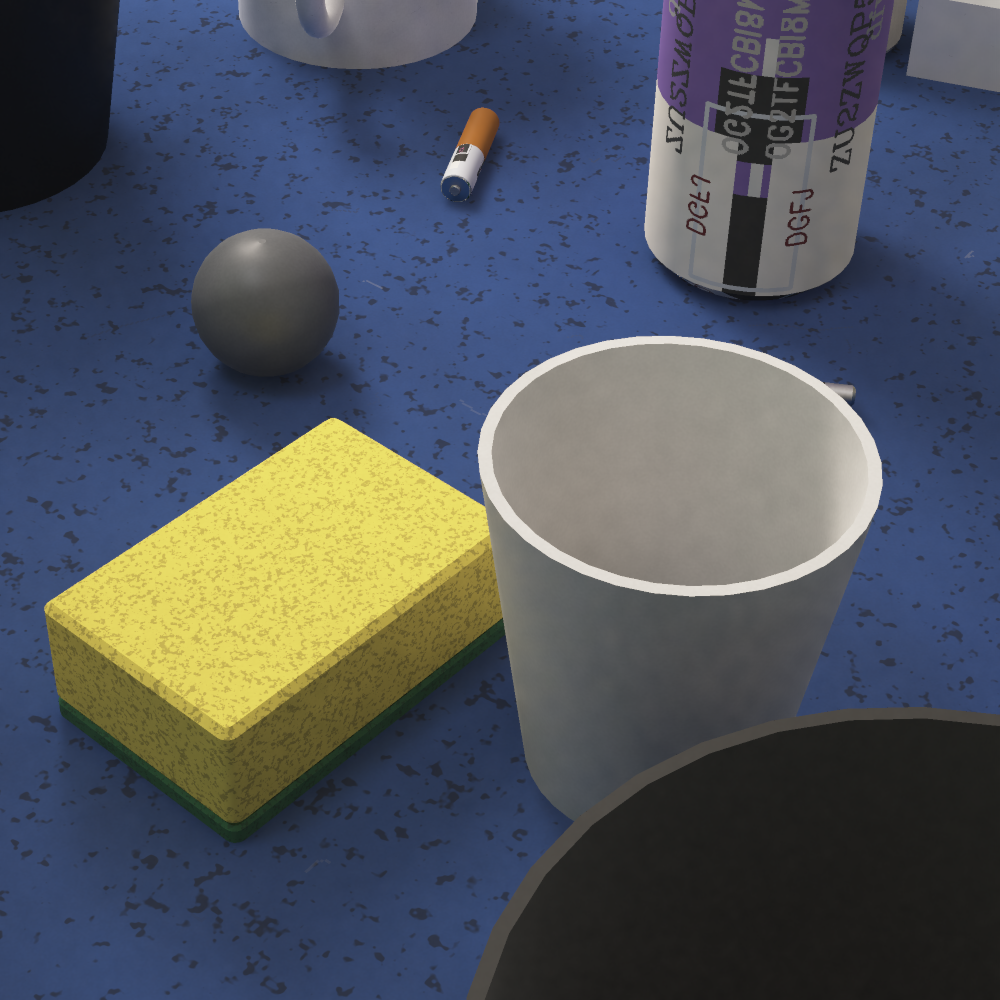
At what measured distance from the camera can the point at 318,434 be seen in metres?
0.555

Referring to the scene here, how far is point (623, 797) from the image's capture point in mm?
390

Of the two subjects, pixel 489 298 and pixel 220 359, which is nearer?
pixel 220 359

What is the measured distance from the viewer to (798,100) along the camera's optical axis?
2.023 feet

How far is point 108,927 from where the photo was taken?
1.582 ft

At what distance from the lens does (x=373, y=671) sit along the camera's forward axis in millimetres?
511

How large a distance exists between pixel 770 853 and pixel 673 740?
5.2 cm

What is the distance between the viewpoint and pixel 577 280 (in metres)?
0.675

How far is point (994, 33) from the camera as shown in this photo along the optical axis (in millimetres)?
756

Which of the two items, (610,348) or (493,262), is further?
(493,262)

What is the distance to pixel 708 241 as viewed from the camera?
2.143 feet

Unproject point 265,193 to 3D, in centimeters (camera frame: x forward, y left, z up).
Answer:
(70.8, 7.7, 10.1)

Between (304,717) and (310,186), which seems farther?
(310,186)

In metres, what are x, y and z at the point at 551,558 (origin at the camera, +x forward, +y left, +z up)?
(0.441, -0.011, -0.012)

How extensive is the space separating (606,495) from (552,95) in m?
0.281

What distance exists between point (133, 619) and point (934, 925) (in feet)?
0.636

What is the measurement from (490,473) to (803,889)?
10.8 centimetres

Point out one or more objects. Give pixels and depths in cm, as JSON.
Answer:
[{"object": "sponge", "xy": [277, 626], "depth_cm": 50.2}, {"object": "ball", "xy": [265, 302], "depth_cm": 60.4}]
